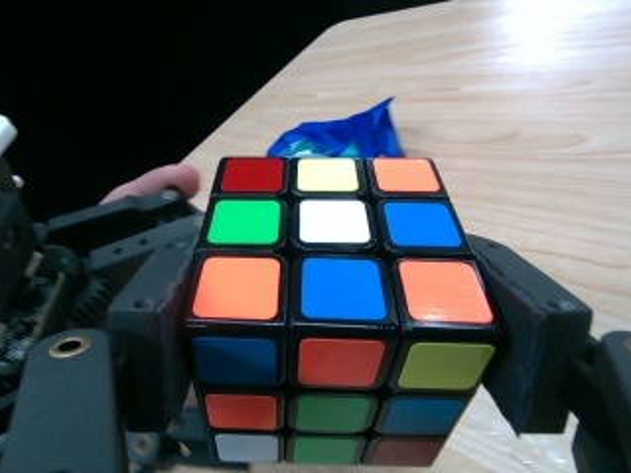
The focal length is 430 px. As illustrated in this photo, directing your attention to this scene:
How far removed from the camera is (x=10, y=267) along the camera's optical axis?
0.133m

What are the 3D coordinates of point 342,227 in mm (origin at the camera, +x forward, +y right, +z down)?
(90, 5, -2)

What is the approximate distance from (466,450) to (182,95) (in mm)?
1121

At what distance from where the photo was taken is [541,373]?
0.072m

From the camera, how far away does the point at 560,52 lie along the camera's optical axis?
355mm

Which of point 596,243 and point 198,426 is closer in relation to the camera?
point 198,426

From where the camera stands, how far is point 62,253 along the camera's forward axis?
0.150 metres

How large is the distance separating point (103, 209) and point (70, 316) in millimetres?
43

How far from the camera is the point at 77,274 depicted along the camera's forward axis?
14.9cm

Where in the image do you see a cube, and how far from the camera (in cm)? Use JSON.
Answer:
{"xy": [334, 296], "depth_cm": 7.7}

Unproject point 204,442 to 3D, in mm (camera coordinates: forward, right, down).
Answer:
(117, -31, 57)

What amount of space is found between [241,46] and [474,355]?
4.295 ft

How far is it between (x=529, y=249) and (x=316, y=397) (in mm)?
195

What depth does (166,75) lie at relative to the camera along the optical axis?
42.38 inches

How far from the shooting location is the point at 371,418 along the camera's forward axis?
0.298ft

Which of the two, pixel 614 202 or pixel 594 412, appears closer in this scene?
pixel 594 412

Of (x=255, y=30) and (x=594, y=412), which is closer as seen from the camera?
(x=594, y=412)

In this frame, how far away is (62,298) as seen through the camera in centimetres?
14.3
